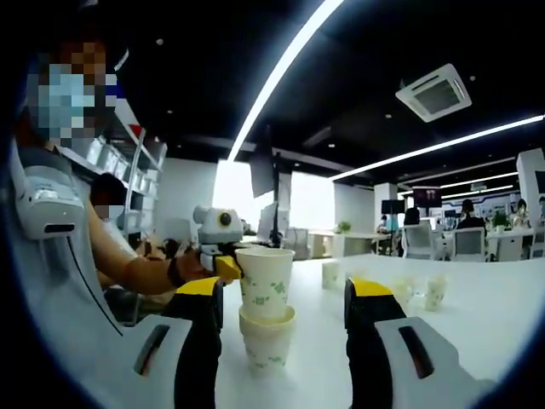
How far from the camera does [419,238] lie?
1.634m

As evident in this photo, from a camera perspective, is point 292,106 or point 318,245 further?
point 318,245

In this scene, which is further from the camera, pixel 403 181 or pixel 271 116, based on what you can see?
pixel 403 181

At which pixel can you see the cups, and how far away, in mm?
(265, 289), 168 mm

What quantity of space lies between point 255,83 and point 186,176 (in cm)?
364.3

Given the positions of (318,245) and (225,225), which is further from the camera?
(318,245)

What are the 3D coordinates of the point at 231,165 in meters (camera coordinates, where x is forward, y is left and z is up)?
(5.310, 1.512, 1.016)

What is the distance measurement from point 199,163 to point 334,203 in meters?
4.688

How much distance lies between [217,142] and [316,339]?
4.290 meters

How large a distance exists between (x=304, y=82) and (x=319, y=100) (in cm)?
48.6

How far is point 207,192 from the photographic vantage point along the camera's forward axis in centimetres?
492.5

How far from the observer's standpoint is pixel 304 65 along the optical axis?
5.838ft

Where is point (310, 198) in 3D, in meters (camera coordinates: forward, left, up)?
(6.052, -1.000, 0.002)

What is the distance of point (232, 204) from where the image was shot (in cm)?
513.7

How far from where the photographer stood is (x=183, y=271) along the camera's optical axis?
33.0cm

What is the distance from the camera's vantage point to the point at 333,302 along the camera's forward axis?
0.433 m

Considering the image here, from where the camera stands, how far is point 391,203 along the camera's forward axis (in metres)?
3.548

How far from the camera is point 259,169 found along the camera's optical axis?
125.2cm
